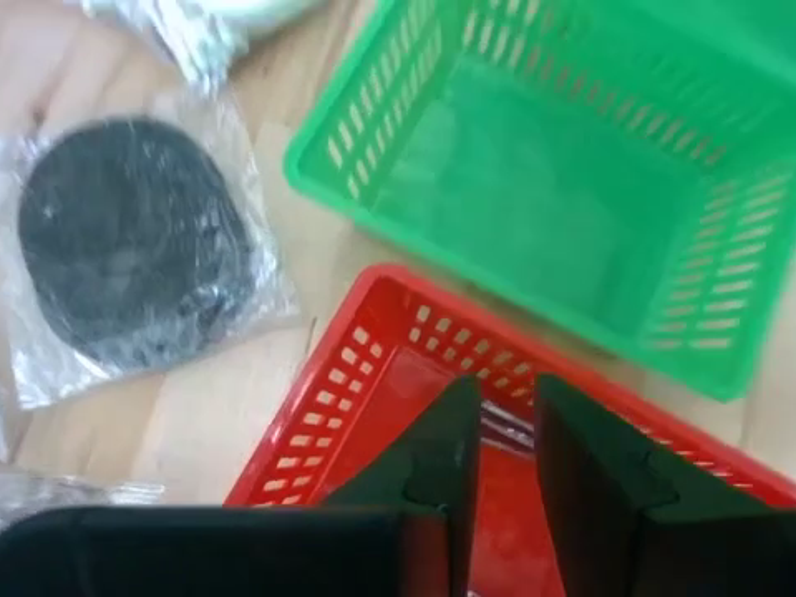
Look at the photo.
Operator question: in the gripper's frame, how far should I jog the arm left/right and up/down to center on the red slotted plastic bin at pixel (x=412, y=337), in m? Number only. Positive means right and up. [-0.029, -0.023]
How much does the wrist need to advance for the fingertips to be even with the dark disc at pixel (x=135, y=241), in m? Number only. 0.091
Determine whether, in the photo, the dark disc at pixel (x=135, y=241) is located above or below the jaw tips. Above.
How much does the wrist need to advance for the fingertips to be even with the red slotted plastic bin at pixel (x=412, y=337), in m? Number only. 0.084
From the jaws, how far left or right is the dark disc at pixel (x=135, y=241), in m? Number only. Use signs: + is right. -0.129
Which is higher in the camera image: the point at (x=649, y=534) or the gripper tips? The gripper tips.
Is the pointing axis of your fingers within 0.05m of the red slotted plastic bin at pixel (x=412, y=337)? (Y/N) Y.
